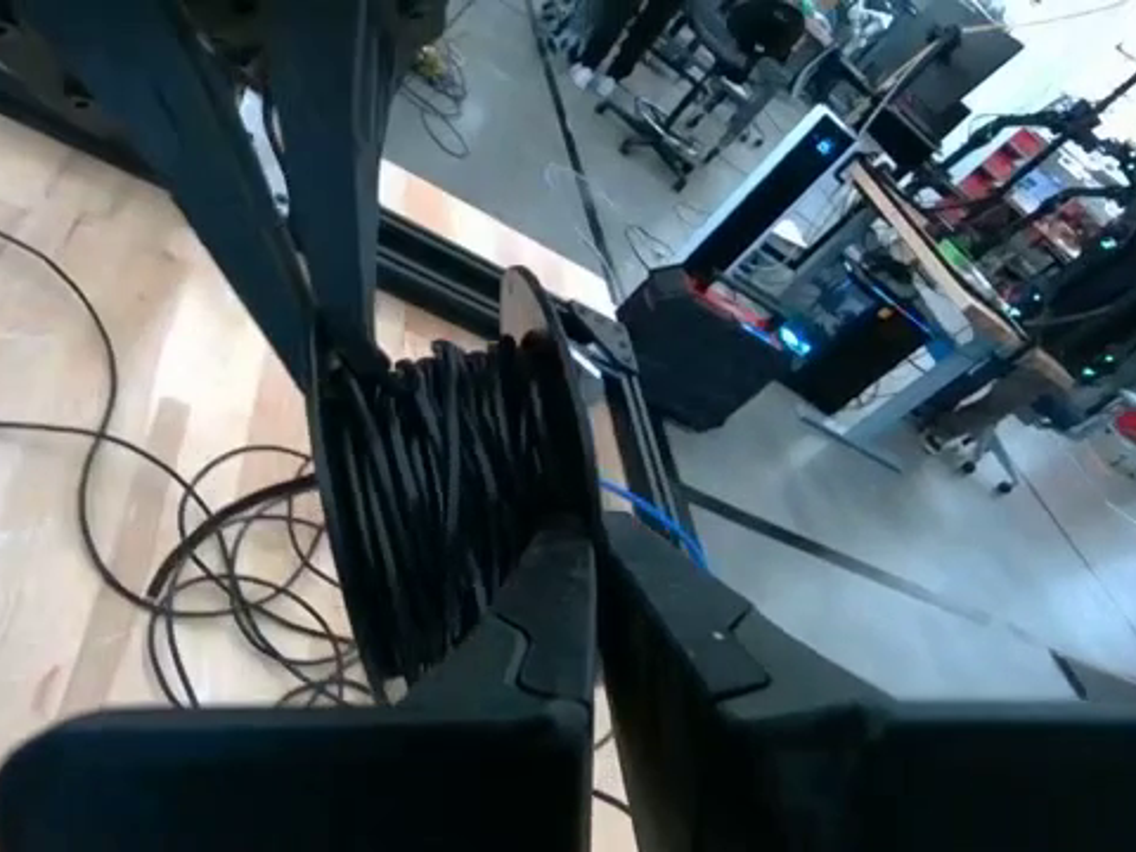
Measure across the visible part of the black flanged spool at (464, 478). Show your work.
True size ≈ 4.2 cm
Endpoints: (325, 514), (591, 446)
Size in the image = √((591 - 325)² + (514 - 446)²) = 275 px
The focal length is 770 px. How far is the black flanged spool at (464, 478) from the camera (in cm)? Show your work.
Depth = focal length × true size / size in the image = 770 × 4.2 / 275 = 11.8 cm
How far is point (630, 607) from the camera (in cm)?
7.8
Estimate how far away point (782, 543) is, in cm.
233.1
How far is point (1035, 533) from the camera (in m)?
3.861
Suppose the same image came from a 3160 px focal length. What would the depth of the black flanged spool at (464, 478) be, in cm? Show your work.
Depth = focal length × true size / size in the image = 3160 × 4.2 / 275 = 48.3 cm
